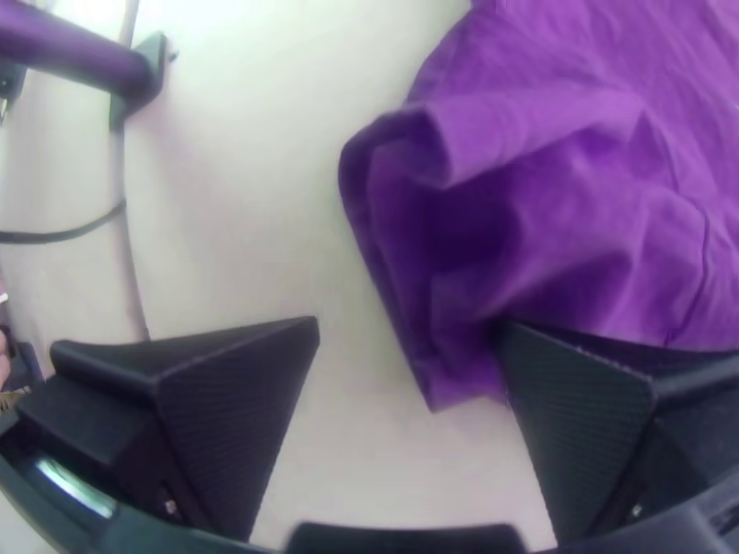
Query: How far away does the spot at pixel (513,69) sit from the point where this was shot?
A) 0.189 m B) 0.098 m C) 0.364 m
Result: B
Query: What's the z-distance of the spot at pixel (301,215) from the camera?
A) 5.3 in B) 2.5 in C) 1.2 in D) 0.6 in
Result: A
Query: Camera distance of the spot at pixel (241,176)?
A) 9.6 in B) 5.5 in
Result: B
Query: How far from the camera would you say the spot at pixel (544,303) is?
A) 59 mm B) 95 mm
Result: B
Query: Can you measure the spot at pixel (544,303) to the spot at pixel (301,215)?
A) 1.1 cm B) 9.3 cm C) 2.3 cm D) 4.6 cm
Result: B
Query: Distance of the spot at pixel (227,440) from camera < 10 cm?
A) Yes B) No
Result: A
